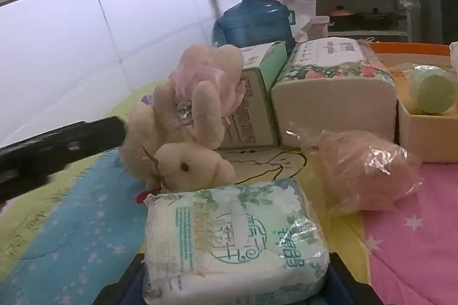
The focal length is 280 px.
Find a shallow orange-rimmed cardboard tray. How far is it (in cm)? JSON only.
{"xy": [450, 136], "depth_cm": 13.7}
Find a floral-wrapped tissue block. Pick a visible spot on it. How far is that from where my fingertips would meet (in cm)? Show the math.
Where the fingertips would meet: pixel (240, 258), depth ≈ 12.9 cm
Floral-wrapped tissue block: pixel (240, 248), depth ≈ 10.6 cm
Forward = object depth - fingertip depth = 10.6 - 12.9 = -2.3 cm
Right of the fingertips ≈ 0.0 cm
Down from the fingertips ≈ -1.0 cm
Distance = √(forward² + right² + down²) = √((-2.3)² + 0.0² + (-1.0)²) = 2.5 cm
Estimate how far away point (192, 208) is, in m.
0.122
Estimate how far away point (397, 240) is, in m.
0.122
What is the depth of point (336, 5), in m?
1.711
